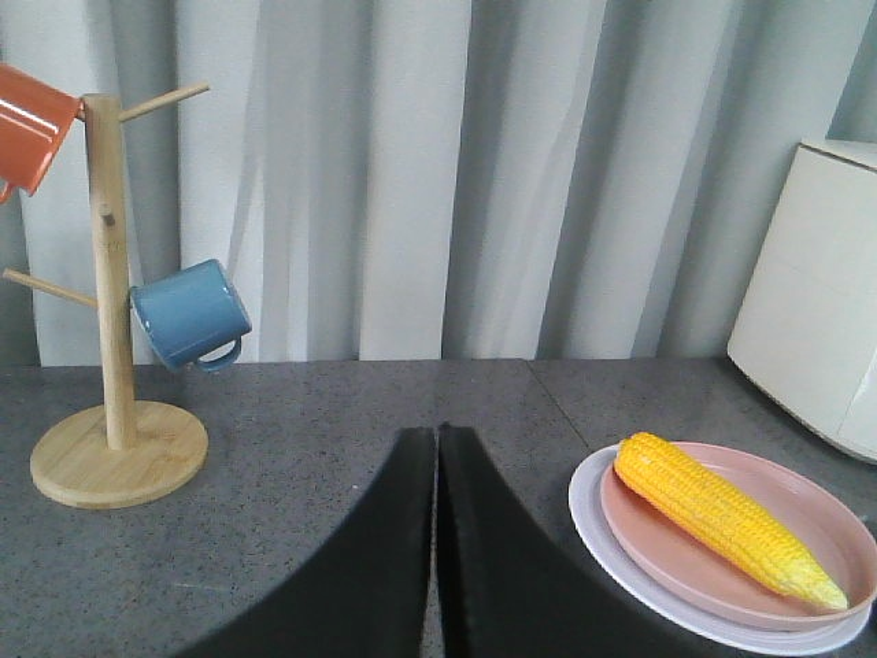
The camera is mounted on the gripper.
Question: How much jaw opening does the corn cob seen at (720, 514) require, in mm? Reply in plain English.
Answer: A grasp on the corn cob seen at (720, 514) requires a jaw opening of about 50mm.

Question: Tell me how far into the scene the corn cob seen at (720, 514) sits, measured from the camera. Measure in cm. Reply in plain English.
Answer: In this image, the depth of the corn cob seen at (720, 514) is roughly 50.2cm.

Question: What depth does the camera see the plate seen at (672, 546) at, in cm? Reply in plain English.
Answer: From where the picture was taken, the plate seen at (672, 546) is about 51.8cm away.

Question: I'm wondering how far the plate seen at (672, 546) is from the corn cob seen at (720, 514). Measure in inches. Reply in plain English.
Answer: The direct distance between the corn cob seen at (720, 514) and the plate seen at (672, 546) works out to 1.8in.

